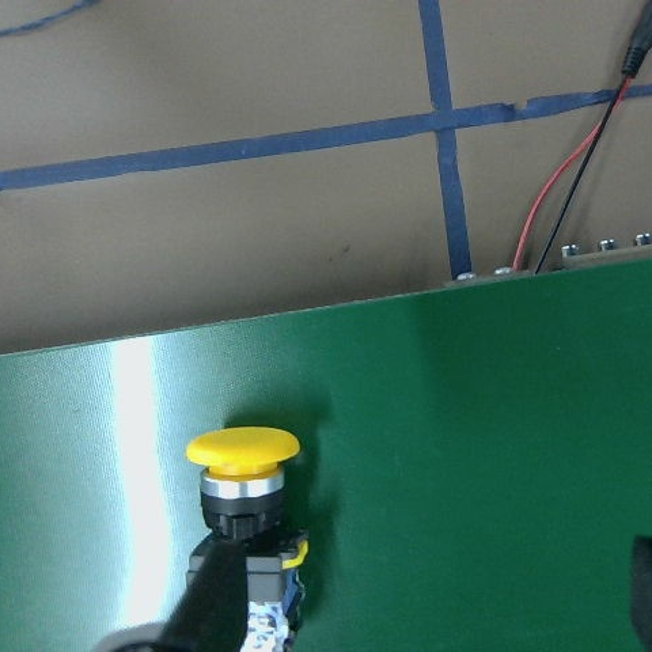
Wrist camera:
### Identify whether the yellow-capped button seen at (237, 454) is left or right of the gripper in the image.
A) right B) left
B

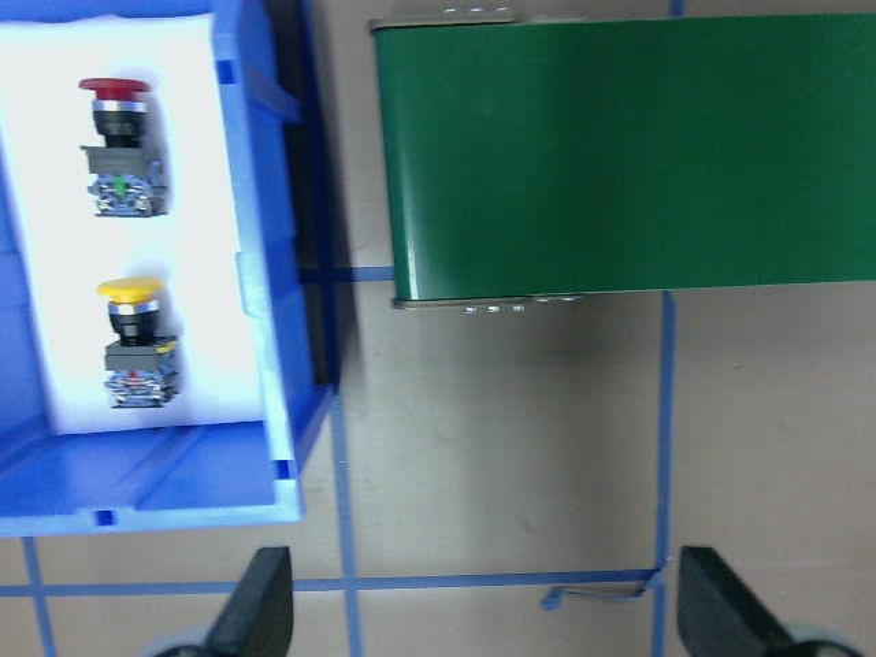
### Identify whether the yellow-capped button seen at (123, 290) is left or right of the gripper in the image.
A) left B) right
A

